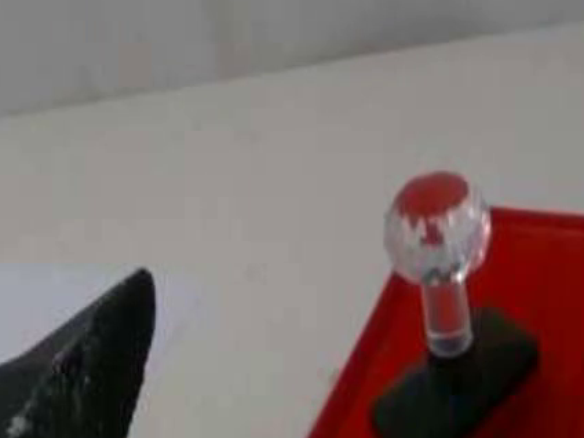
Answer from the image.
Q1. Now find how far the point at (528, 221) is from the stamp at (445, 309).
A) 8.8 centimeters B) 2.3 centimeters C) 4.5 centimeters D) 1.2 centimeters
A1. A

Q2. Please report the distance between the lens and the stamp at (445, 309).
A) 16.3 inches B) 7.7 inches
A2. B

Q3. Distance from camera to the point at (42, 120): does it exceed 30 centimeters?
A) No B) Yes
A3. B

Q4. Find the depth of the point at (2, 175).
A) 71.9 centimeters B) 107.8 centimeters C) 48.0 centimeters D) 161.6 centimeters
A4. C

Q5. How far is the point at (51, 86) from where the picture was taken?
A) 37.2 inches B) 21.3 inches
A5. B

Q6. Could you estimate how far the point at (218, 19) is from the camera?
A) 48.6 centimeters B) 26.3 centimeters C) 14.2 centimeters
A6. A

